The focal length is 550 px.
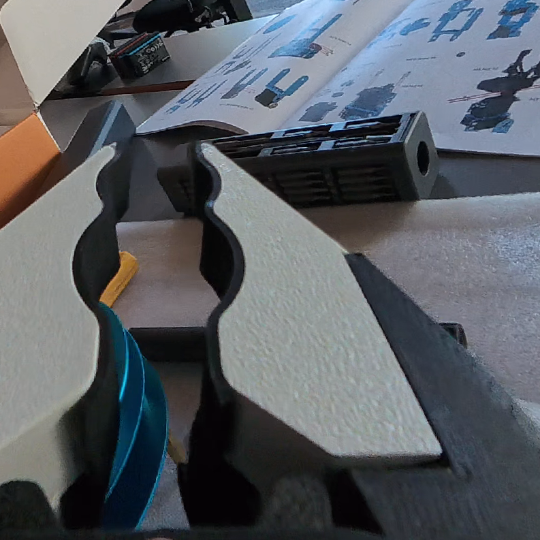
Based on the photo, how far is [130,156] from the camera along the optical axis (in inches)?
19.94

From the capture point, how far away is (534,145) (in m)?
0.302

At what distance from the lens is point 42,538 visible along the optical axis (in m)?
0.054

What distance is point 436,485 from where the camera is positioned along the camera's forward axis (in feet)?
0.229

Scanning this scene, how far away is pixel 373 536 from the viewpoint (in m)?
0.060

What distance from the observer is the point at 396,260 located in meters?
0.272

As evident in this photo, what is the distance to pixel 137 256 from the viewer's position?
1.182 feet

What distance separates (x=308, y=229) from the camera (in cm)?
10.4
